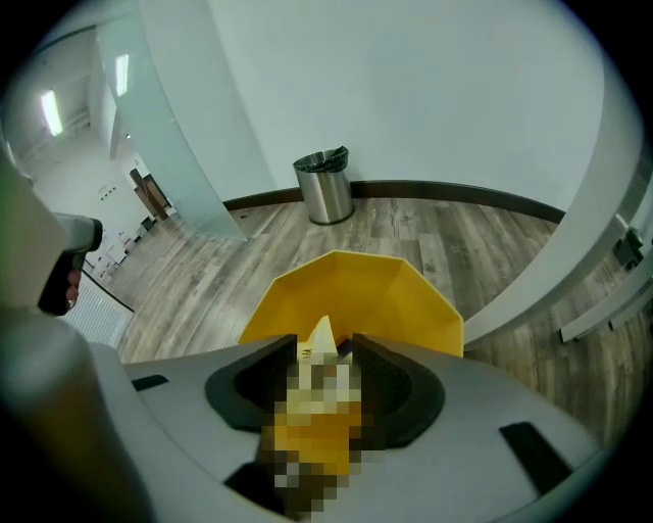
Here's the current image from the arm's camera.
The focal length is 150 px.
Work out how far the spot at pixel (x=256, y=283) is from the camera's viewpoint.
23.0 in
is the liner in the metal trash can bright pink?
no, the liner in the metal trash can is black.
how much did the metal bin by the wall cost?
i can't tell what it cost from a photo.
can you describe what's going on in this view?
it's a wide fisheye view of an indoor space with wood-look flooring, pale walls and a glass panel on the left. a yellow angular object sits just beyond the black gripper fingers, and a metal bin stands near the wall. part of the image at the bottom is pixelated, and some fingers can be seen at the left edge.
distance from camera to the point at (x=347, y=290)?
9.3 in
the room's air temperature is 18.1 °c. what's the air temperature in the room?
18.1 °c
